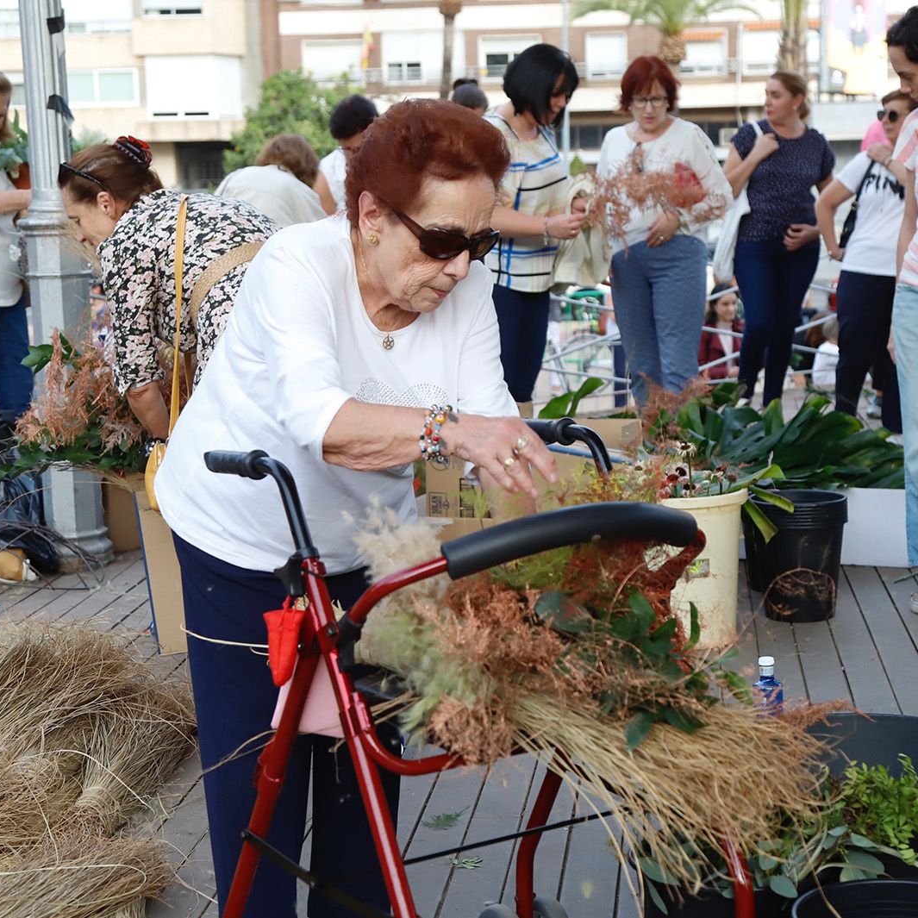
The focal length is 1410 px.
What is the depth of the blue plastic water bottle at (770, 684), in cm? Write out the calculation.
Opposite edges: (759, 656), (776, 712)
Real size ≈ 8.8 cm
Apparent size = √((776 - 759)² + (712 - 656)²) = 59 px
Distance = focal length × real size / apparent size = 1410 × 8.8 / 59 = 210.3 cm
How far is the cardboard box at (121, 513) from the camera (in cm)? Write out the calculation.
Opposite edges: (114, 482), (126, 552)
Real size ≈ 33.6 cm
Apparent size = √((126 - 114)² + (552 - 482)²) = 71 px
Distance = focal length × real size / apparent size = 1410 × 33.6 / 71 = 667.3 cm
